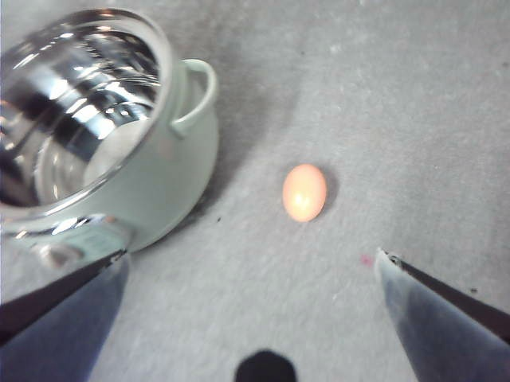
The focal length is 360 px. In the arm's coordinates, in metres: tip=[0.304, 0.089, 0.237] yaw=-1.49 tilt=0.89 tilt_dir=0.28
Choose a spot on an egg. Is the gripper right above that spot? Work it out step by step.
Egg: at (304, 192)
Spot straight below the gripper: (316, 332)
Offset right in the image ≈ 0.001 m
Offset up in the image ≈ 0.118 m
Image right, in the arm's axes = (cos(yaw), sin(yaw)) = (cos(-1.49), sin(-1.49)) = (0.081, -0.997)
Image up, in the arm's axes = (-sin(yaw), cos(yaw)) = (0.997, 0.081)
Move = offset right × image right + offset up × image up = 0.001 × (0.081, -0.997) + 0.118 × (0.997, 0.081) = (0.118, 0.009) m
Goal = tip + move = (0.304, 0.089) + (0.118, 0.009) = (0.422, 0.098) m
Length of the move = √(0.118² + 0.009²) = 0.118 m
Lined up (within 0.02 m)? 0.118 ≥ 0.02, so no
